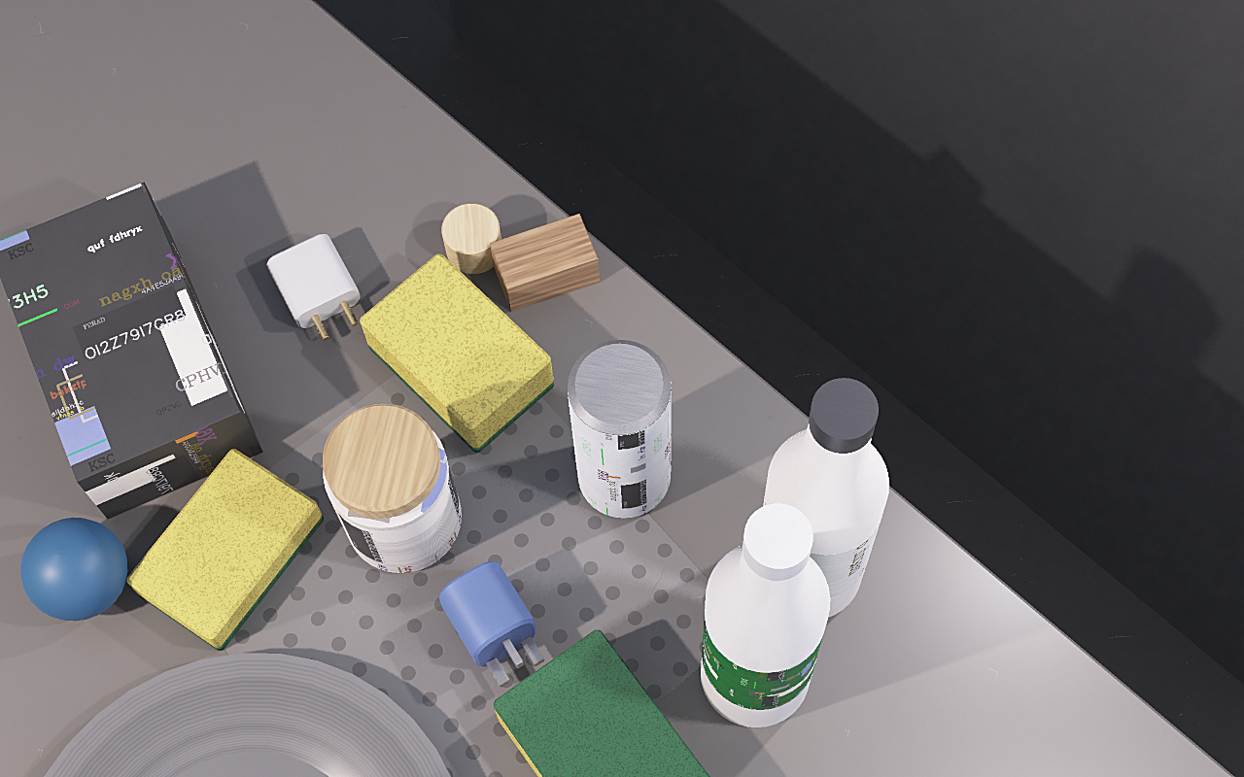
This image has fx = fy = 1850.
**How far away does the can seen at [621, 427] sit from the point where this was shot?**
about 93.1 centimetres

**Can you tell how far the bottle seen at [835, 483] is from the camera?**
about 86.8 centimetres

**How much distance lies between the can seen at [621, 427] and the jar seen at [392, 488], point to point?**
about 12.5 centimetres

